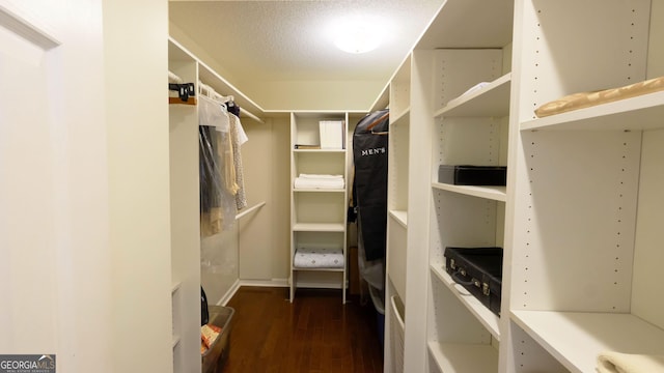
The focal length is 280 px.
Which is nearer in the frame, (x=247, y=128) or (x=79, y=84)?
(x=79, y=84)

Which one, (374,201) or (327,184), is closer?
(374,201)

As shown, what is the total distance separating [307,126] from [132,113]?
93.4 inches

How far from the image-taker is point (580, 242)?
0.64 metres

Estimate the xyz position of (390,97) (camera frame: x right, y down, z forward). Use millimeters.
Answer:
(364, -551, 1714)

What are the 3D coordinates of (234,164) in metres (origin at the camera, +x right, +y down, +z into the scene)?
(-0.64, -0.15, 1.82)

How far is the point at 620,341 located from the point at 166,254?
4.06 feet

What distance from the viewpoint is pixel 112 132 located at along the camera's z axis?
70 cm

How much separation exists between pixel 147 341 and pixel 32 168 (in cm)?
67

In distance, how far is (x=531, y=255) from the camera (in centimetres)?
65

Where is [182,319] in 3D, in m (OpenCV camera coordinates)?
(-0.78, 0.69, 1.43)

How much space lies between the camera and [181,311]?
143cm

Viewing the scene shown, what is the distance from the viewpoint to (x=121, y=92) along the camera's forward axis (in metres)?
0.73

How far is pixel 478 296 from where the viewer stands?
37.6 inches

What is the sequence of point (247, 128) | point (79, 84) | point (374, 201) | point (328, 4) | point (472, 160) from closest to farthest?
point (79, 84)
point (472, 160)
point (328, 4)
point (374, 201)
point (247, 128)

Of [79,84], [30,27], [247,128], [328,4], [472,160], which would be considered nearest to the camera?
[30,27]

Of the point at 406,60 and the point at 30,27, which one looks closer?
the point at 30,27

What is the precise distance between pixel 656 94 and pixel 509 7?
68cm

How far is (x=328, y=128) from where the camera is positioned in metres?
2.76

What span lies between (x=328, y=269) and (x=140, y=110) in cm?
232

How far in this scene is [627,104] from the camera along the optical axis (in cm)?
41

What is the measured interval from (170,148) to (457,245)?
57.4 inches

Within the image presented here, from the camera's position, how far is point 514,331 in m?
0.67
